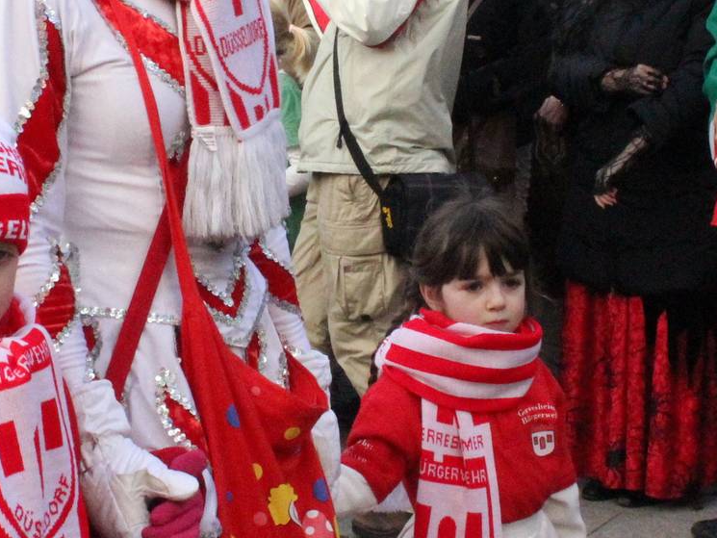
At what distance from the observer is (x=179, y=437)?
2.52m

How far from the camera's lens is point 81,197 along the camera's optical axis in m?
2.58

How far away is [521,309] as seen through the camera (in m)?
3.35

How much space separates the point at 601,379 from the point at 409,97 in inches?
43.2

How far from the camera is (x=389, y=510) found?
17.4ft

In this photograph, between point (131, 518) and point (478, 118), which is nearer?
point (131, 518)

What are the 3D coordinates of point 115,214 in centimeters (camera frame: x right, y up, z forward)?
(-37, 8, 257)

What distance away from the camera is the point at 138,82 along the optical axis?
2.57 meters

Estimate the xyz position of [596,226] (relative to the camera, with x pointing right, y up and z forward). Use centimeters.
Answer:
(76, 14, 545)

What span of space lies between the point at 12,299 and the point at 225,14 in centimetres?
57

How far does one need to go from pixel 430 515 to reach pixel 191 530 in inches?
37.5

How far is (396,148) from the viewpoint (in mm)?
5393

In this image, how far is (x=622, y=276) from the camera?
537cm

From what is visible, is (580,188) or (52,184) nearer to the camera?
(52,184)

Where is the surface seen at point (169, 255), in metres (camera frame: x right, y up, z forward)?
(-0.29, 0.02, 2.59)

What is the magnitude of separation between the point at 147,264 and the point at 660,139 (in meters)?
3.00

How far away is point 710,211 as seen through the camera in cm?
535

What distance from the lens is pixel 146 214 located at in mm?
2580

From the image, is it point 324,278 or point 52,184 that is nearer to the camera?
point 52,184

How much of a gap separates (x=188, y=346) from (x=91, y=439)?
0.23 metres

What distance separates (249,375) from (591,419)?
316 cm
